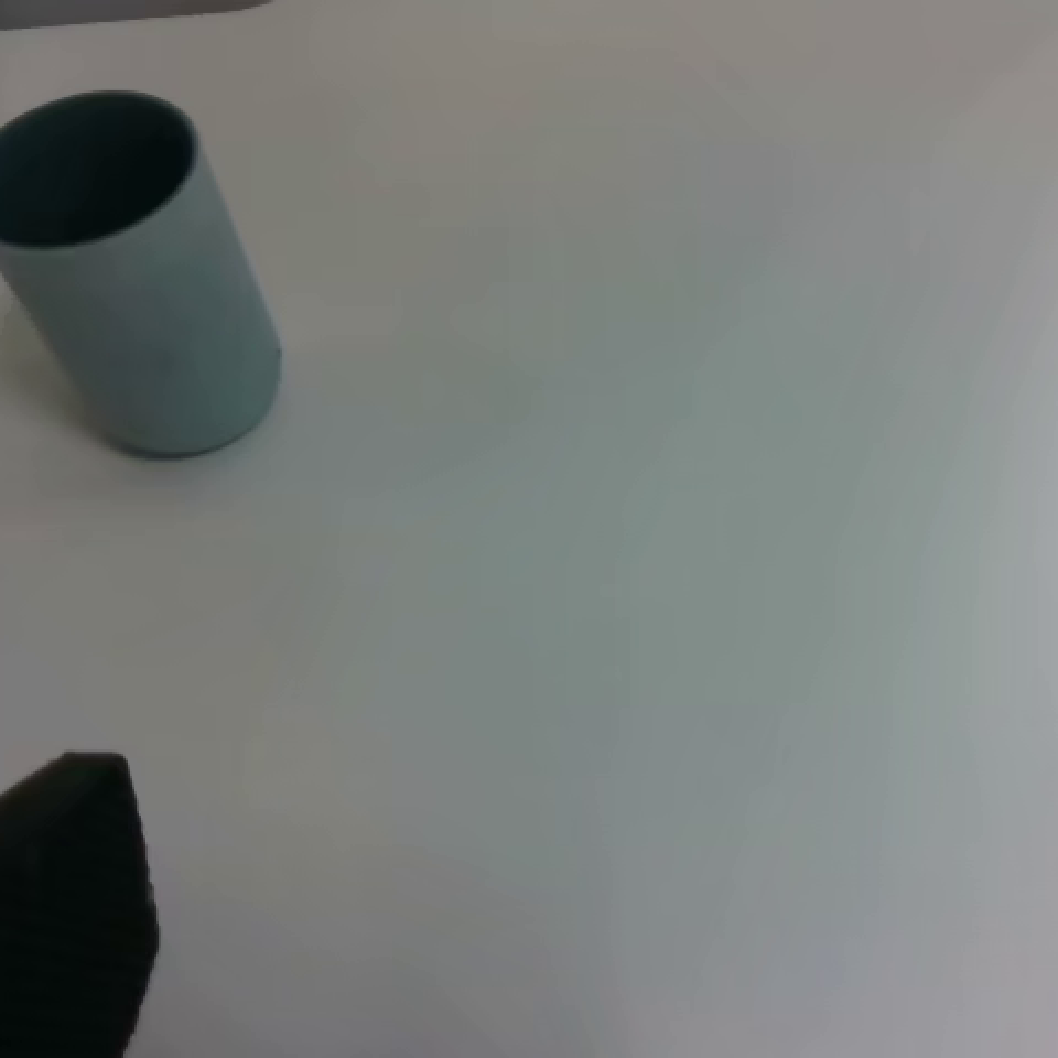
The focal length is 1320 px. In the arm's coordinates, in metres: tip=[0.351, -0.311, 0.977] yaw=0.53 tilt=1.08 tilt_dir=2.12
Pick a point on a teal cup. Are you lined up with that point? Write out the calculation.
Teal cup: at (126, 274)
Where the gripper would land if lowered vertically: below the picture
Gap right in the picture: about -0.160 m
Gap up in the picture: about 0.245 m
Picture right, in the arm's axes = (cos(yaw), sin(yaw)) = (cos(0.53), sin(0.53)) = (0.863, 0.506)
Picture up, in the arm's axes = (-sin(yaw), cos(yaw)) = (-0.506, 0.863)
Move = gap right * picture right + gap up * picture up = -0.160 * (0.863, 0.506) + 0.245 * (-0.506, 0.863) = (-0.262, 0.130) m
New position = tip + move = (0.351, -0.311) + (-0.262, 0.130) = (0.089, -0.181) m
Length of the move = sqrt((-0.262)^2 + 0.130^2) = 0.292 m
Lined up (within 0.02 m)? 0.292 >= 0.02, so no
